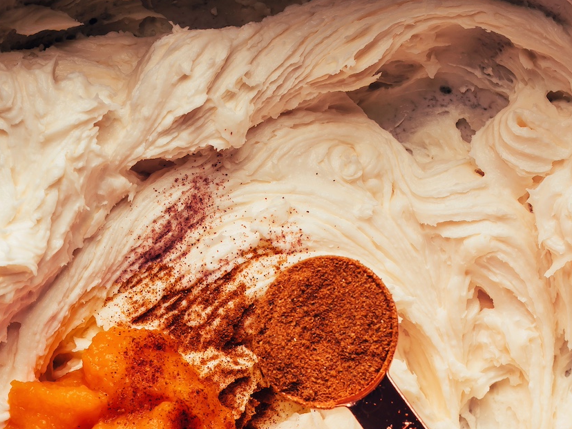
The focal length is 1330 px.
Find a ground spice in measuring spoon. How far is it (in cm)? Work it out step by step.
Location: (326, 331)
Edge pixels: (299, 401), (353, 260)
Apparent size = √((353 − 299)² + (401 − 260)²) = 151 px
Real size ≈ 3.3 cm
Distance = focal length × real size / apparent size = 1330 × 3.3 / 151 = 29.1 cm
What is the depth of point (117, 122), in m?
0.305
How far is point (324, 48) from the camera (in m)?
0.313
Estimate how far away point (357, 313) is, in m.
0.291
